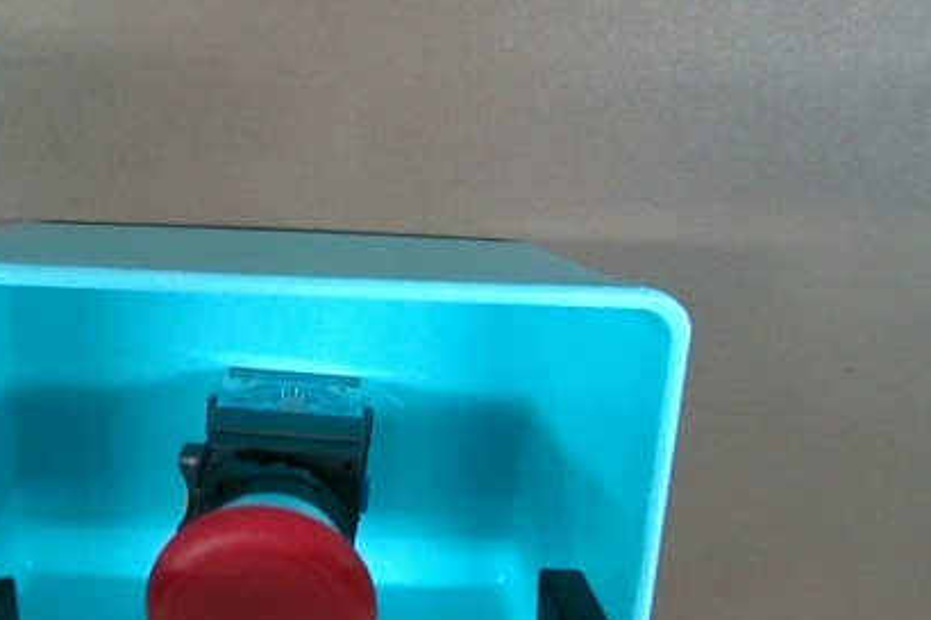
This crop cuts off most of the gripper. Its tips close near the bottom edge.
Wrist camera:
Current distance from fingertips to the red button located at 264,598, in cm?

approx. 1.7 cm

